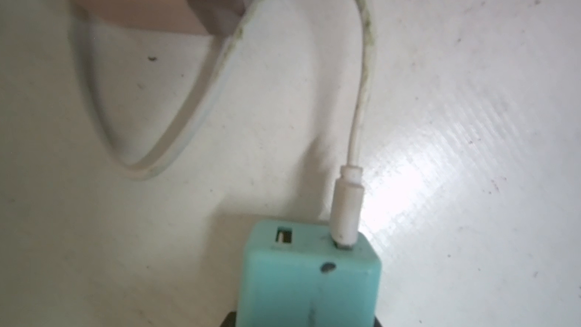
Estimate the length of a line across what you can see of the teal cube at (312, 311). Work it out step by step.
Actual size ≈ 4.1 cm
Opposite edges: (238, 302), (374, 320)
Apparent size = √((374 - 238)² + (320 - 302)²) = 137 px
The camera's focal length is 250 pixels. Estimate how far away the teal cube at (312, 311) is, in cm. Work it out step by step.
Distance from the camera = focal length · actual size / apparent size = 250 · 4.1 / 137 = 7.5 cm
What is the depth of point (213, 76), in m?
0.081
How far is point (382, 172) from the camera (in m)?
0.092
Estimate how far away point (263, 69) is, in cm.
8.2
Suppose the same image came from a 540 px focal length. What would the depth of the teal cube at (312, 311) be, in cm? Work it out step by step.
Distance from the camera = focal length · actual size / apparent size = 540 · 4.1 / 137 = 16.2 cm
